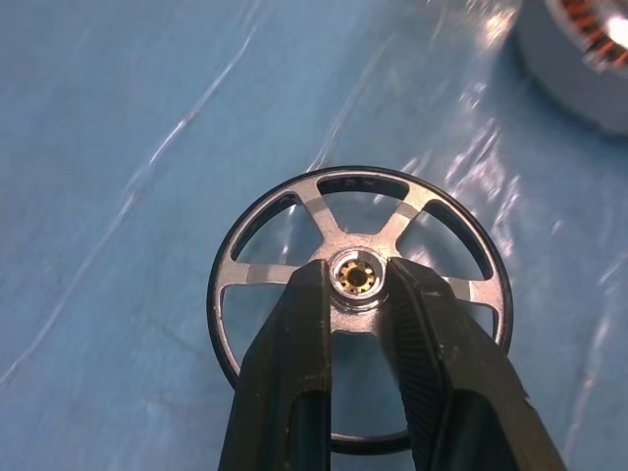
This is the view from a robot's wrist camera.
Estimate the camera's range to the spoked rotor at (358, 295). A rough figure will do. Measured from the camera, the spoked rotor at (358, 295) is 10 cm away.
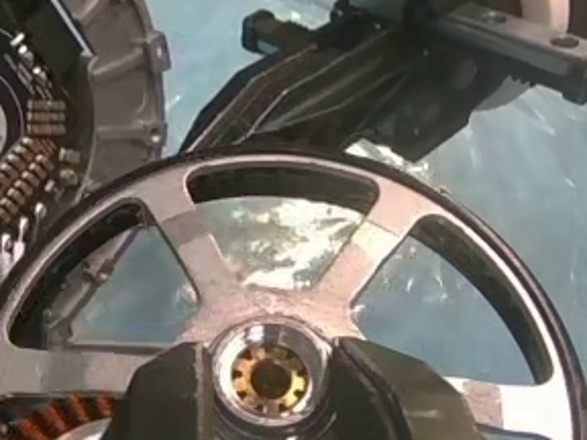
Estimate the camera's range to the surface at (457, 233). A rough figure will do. Measured from the camera, the surface at (457, 233) is 11 cm away.
